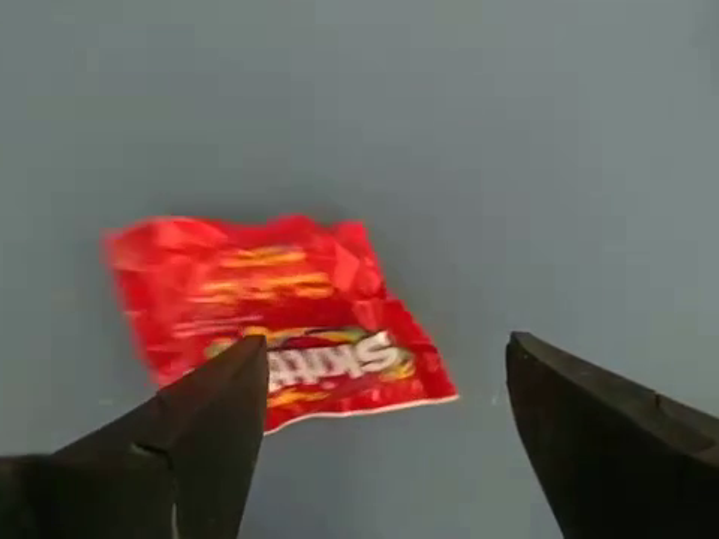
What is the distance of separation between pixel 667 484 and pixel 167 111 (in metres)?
0.123

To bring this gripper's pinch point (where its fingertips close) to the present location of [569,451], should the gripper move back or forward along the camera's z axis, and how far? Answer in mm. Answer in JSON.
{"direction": "back", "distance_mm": 28}

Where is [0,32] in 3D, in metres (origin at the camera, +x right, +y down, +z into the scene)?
(-0.082, -0.054, 0.107)

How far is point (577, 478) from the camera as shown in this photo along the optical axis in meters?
0.079

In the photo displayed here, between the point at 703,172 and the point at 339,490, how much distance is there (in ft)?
0.502

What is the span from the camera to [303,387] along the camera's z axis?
0.131 m

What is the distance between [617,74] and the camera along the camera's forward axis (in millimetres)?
138

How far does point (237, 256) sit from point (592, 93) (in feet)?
0.356

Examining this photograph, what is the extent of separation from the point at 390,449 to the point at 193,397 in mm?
101

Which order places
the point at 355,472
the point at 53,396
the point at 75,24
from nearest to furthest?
the point at 75,24 < the point at 53,396 < the point at 355,472

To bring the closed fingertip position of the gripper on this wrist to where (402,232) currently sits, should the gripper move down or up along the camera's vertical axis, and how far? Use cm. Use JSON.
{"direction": "up", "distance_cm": 2.9}

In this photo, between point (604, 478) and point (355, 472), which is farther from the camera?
point (355, 472)

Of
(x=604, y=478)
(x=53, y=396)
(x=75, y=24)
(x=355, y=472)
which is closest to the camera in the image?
(x=604, y=478)

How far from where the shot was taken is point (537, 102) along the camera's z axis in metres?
0.136

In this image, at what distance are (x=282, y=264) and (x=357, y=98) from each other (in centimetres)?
4.8

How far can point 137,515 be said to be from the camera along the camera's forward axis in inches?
2.03

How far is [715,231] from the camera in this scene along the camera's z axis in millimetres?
159

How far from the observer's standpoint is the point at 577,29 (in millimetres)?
133

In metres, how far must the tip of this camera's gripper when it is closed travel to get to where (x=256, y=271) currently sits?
0.037

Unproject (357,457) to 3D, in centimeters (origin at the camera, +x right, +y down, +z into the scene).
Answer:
(-0.1, 6.1, 15.7)

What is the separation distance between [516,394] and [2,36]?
5.47 inches

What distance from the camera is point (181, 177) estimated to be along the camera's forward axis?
123 millimetres

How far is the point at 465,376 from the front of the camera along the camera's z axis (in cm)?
15.6

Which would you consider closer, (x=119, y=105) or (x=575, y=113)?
(x=119, y=105)

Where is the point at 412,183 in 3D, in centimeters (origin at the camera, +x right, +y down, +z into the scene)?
(1.5, -2.4, 13.5)

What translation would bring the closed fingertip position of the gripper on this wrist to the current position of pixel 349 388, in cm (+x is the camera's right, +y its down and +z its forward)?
(-0.9, 1.4, 2.3)

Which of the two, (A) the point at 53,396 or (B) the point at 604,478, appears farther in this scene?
(A) the point at 53,396
